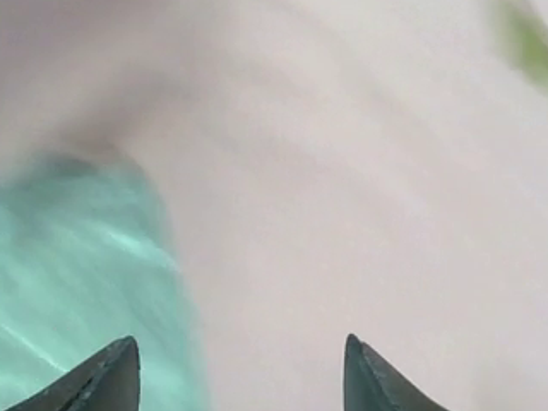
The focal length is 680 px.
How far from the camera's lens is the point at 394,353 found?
10.76 inches

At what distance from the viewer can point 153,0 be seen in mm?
295

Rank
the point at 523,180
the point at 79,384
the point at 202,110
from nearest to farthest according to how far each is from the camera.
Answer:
the point at 79,384
the point at 523,180
the point at 202,110

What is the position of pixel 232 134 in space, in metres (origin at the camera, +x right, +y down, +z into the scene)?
(-0.018, -0.029, 0.286)

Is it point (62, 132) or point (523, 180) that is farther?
point (62, 132)

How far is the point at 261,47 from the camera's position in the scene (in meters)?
0.286

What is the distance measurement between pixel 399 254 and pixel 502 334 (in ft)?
0.170

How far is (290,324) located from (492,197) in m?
0.096

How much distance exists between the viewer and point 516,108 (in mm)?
270

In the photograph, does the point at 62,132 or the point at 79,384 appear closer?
the point at 79,384

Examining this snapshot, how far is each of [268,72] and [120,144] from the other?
2.78 inches

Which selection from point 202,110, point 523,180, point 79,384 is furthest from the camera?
point 202,110

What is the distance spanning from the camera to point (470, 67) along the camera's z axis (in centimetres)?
27.3

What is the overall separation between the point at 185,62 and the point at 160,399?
0.146 m

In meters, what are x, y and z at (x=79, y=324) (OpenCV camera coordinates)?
(-0.087, 0.053, 0.295)

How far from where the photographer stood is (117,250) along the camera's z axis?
0.294 metres

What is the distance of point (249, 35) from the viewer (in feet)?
0.941

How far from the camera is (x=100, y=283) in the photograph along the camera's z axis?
294mm

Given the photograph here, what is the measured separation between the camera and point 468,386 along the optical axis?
268mm

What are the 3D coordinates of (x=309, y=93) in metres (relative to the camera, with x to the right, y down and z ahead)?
(0.014, -0.045, 0.282)

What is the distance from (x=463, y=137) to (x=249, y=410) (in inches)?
5.63

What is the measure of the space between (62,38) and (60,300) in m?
0.115
